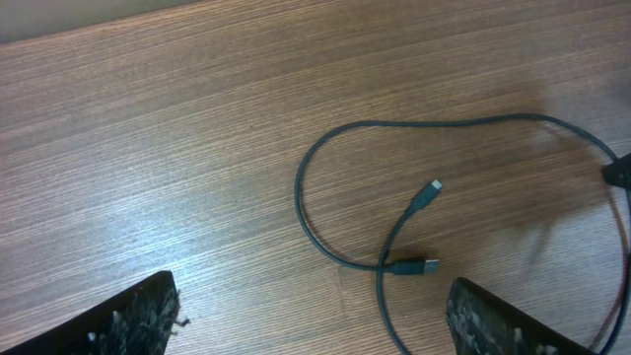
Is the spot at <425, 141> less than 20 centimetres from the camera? nope
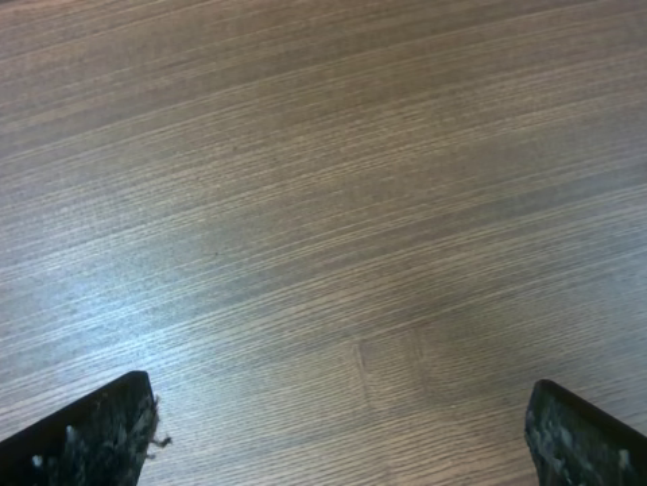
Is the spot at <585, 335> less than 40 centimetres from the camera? yep
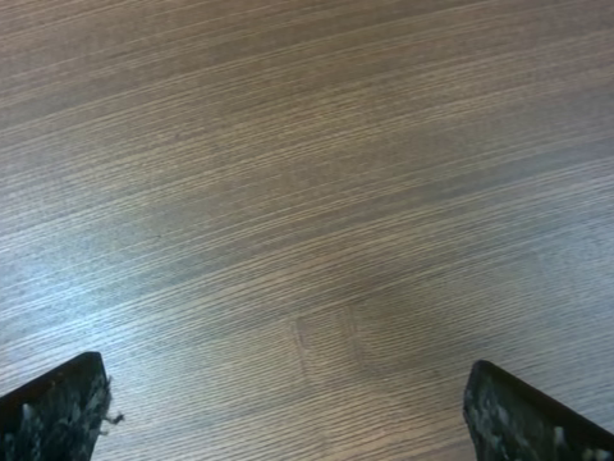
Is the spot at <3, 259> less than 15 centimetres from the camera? nope
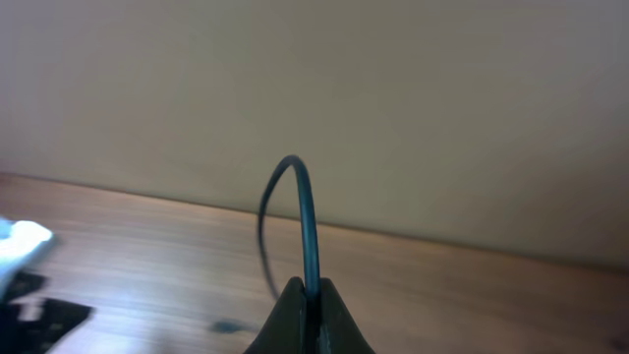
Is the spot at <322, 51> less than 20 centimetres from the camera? nope
